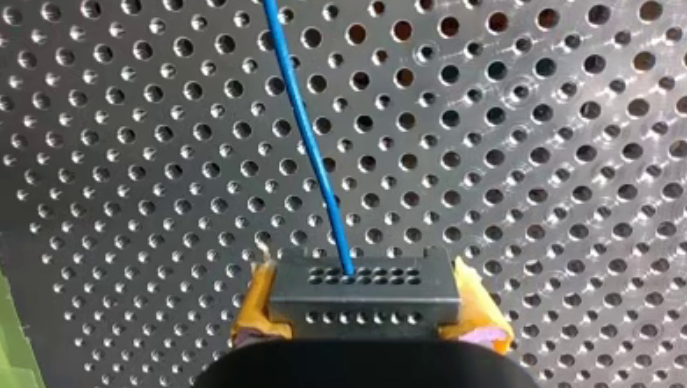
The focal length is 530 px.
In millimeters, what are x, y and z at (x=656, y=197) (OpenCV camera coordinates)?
(147, 2, 245)

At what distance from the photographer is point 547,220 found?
0.258m

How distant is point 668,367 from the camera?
0.282 m

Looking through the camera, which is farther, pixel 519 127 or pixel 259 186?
pixel 259 186

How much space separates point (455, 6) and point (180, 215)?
17.4 centimetres

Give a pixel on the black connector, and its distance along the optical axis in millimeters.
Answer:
(364, 290), 113 millimeters

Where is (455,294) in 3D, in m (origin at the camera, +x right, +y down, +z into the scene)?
(0.024, 0.021, 0.111)

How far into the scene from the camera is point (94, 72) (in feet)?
0.868

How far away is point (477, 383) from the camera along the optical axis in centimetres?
7.7

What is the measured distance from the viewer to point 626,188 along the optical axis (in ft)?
0.823

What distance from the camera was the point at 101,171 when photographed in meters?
0.286

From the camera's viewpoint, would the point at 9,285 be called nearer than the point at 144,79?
No

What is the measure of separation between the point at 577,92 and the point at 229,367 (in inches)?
8.07

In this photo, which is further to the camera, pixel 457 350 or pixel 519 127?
pixel 519 127

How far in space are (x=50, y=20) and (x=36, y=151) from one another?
0.231 ft

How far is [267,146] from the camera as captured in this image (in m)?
0.268

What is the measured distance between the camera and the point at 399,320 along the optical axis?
113mm

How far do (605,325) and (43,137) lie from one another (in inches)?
12.33
